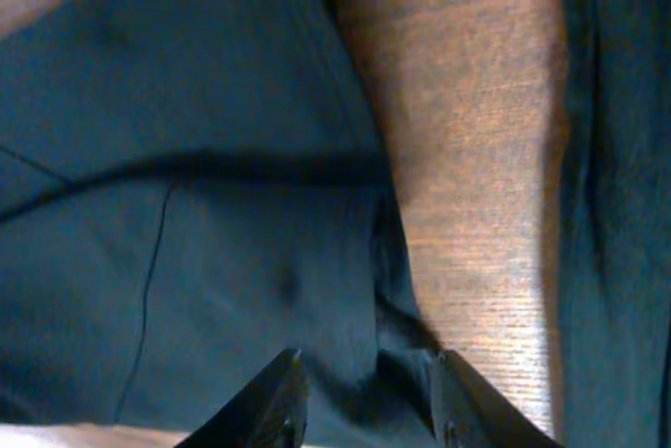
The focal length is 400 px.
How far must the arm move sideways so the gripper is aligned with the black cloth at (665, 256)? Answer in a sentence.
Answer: Seen from the wrist camera, the black cloth at (665, 256) is offset from the fingertips by 8.0 cm to the right.
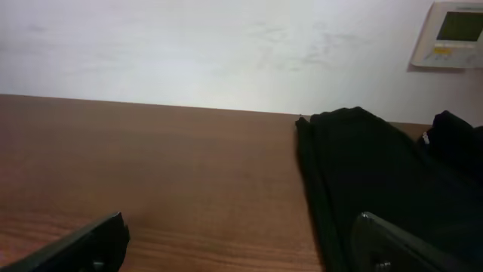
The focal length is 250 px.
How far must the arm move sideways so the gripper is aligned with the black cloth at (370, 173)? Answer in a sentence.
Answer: Seen from the wrist camera, the black cloth at (370, 173) is offset from the fingertips by 21.0 cm to the right.
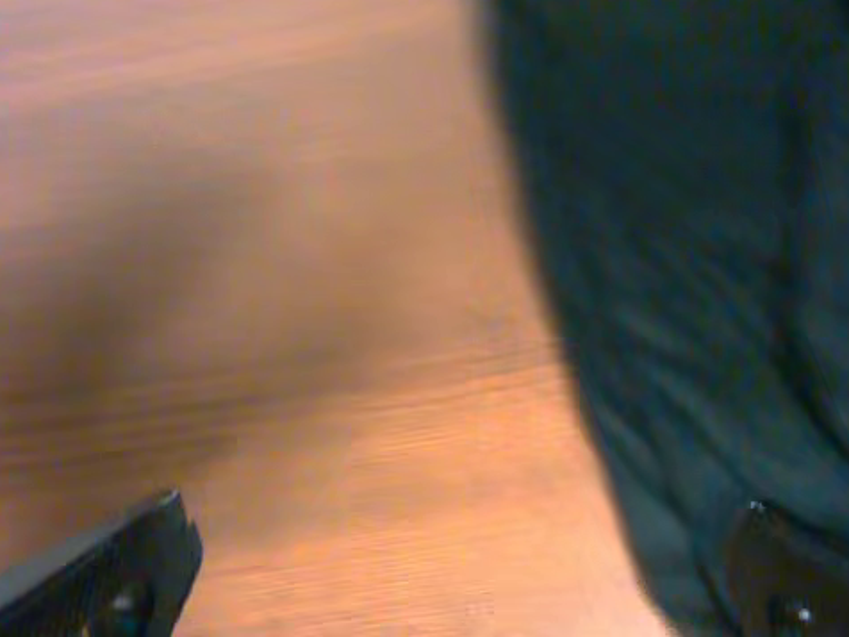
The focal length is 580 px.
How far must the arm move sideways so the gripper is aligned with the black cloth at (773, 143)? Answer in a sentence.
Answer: Seen from the wrist camera, the black cloth at (773, 143) is offset from the fingertips by 18.3 cm to the right.
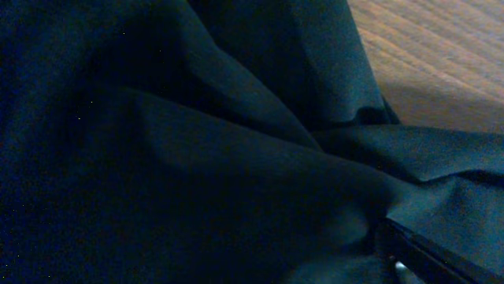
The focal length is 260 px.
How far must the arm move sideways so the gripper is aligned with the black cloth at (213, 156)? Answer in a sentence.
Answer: Seen from the wrist camera, the black cloth at (213, 156) is offset from the fingertips by 1.5 cm to the left.
